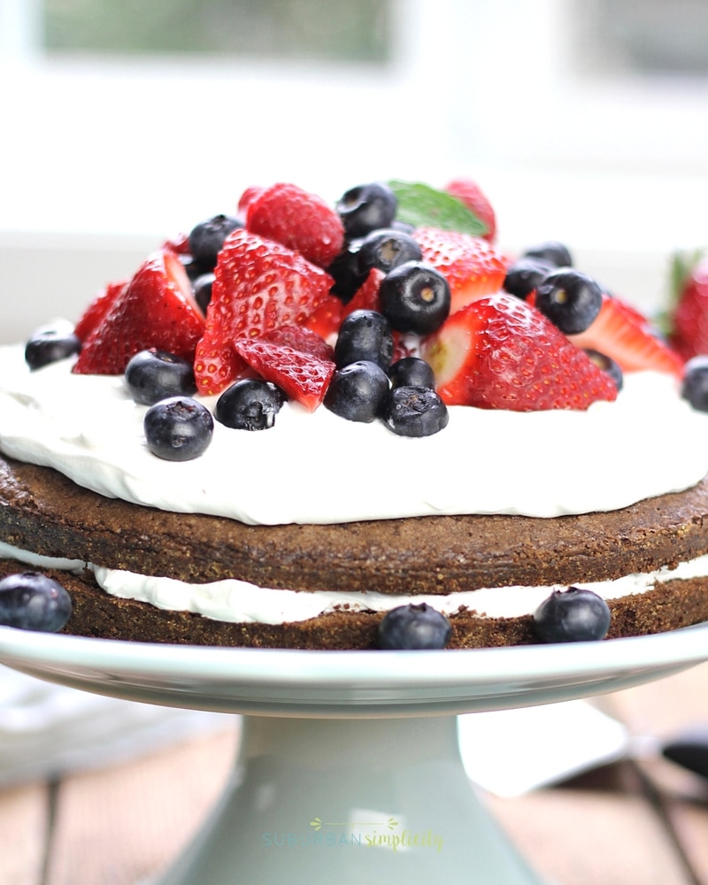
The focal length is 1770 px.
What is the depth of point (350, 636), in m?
0.34
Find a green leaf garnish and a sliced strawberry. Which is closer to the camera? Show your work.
Green leaf garnish: at (434, 209), depth: about 42.5 cm
Sliced strawberry: at (511, 360), depth: about 36.6 cm
Depths: 36.6 < 42.5
Closer: sliced strawberry
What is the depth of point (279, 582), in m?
0.34
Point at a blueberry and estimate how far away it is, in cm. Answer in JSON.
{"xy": [572, 617], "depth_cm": 33.9}
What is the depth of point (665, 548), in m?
0.36
